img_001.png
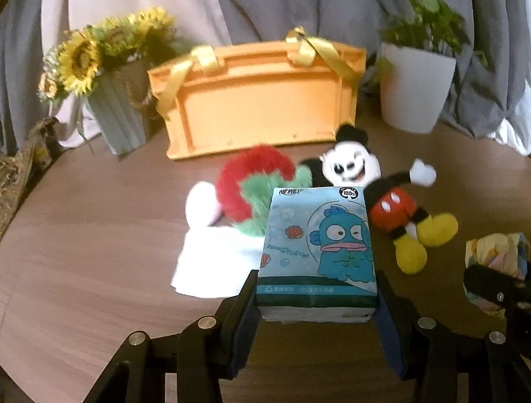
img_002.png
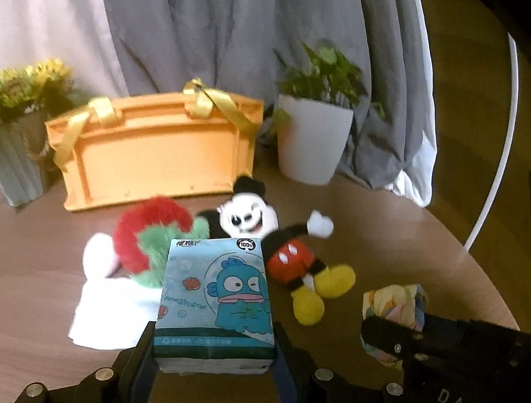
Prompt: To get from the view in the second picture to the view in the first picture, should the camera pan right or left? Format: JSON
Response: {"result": "left"}

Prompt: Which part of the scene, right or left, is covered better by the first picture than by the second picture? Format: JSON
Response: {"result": "left"}

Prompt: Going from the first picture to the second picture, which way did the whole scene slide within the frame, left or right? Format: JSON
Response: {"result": "left"}

